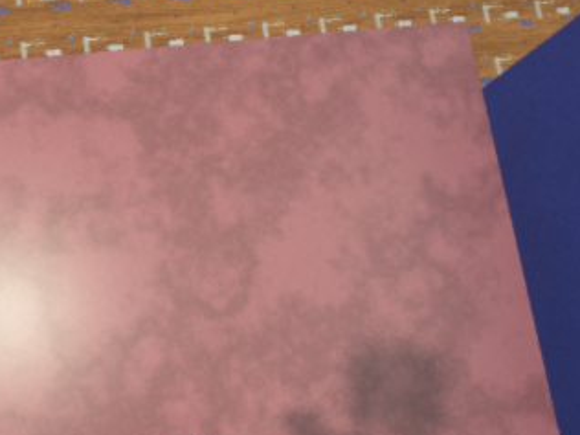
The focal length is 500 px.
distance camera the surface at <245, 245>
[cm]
31 cm or so.
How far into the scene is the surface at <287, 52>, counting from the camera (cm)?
Roughly 35 cm.
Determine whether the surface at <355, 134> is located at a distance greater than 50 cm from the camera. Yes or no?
no
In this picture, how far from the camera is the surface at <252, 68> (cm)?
It's roughly 34 cm from the lens.
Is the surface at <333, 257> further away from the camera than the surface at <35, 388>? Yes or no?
yes
